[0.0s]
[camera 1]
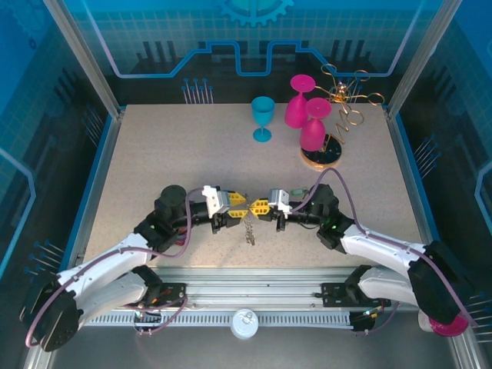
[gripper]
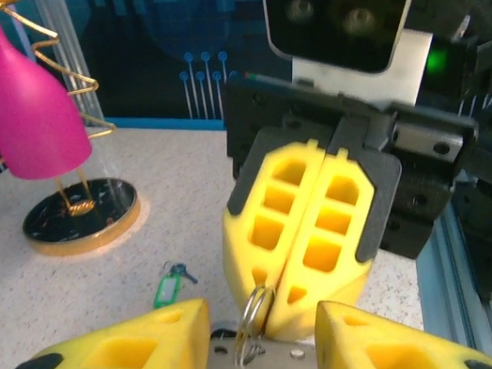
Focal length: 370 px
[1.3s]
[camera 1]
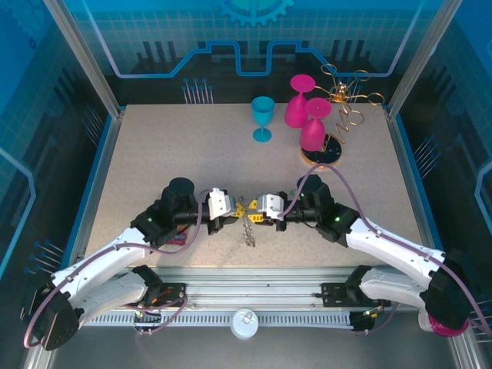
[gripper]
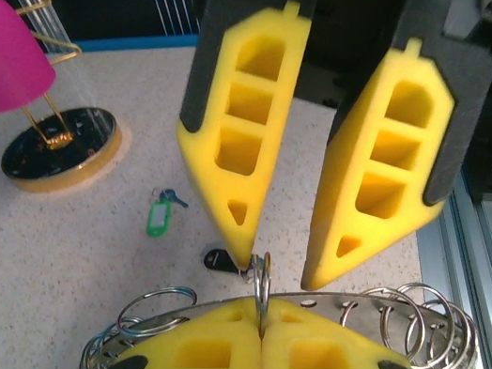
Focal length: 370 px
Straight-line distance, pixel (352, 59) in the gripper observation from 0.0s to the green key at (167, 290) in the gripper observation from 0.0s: 345 mm.
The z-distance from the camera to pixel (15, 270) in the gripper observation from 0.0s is 458 mm.
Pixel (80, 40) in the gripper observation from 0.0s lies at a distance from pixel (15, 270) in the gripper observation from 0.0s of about 533 mm.
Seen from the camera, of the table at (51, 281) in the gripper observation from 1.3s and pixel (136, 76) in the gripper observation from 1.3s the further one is pixel (136, 76) in the gripper observation from 1.3s.
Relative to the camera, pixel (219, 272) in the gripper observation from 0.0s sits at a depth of 419 mm.
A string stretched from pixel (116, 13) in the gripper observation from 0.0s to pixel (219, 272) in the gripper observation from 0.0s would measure 587 mm.
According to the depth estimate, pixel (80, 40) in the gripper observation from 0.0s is 787 mm from the camera.
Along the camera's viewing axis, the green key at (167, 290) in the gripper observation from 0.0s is 403 mm out.
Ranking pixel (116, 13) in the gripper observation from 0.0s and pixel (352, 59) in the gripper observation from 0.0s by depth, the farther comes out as pixel (116, 13) in the gripper observation from 0.0s.
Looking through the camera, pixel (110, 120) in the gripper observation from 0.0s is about 870 mm away.
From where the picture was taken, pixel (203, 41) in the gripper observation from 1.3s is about 88 mm away.
